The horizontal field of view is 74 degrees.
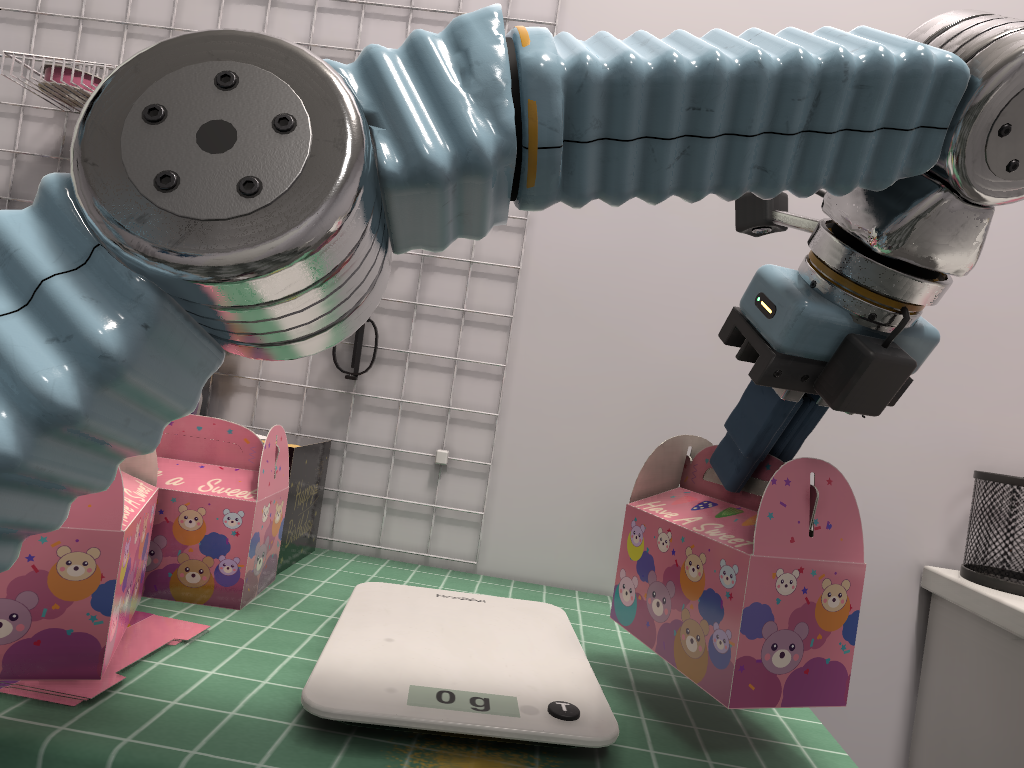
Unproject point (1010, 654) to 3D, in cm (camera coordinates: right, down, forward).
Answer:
(39.7, 21.5, 54.1)

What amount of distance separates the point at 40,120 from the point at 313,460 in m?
0.481

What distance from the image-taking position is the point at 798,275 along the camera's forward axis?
36.1 cm

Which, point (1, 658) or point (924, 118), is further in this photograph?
point (1, 658)

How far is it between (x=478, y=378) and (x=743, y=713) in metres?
0.379

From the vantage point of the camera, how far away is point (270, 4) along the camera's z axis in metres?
0.710

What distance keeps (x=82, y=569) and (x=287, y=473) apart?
218 mm

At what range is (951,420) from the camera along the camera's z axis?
2.172ft

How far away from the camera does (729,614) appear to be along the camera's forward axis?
36.0 cm

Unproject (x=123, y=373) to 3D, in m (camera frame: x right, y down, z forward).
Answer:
(-0.124, -0.003, 0.217)

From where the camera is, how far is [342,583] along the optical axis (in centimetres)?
59.4

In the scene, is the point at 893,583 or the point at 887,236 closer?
the point at 887,236

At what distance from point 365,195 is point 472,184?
0.044 metres

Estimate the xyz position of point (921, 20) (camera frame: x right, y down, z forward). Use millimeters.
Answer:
(404, -359, 672)

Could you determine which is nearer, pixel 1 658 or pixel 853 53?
pixel 853 53

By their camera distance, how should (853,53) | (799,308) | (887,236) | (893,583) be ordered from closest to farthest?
(853,53) < (887,236) < (799,308) < (893,583)

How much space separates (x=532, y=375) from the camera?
0.688 m

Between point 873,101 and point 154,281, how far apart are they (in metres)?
0.275

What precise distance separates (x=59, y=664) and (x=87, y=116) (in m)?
0.288

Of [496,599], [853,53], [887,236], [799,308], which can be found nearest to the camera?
[853,53]

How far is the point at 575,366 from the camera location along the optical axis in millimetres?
685

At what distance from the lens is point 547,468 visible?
685 millimetres

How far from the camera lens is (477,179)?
0.252 m
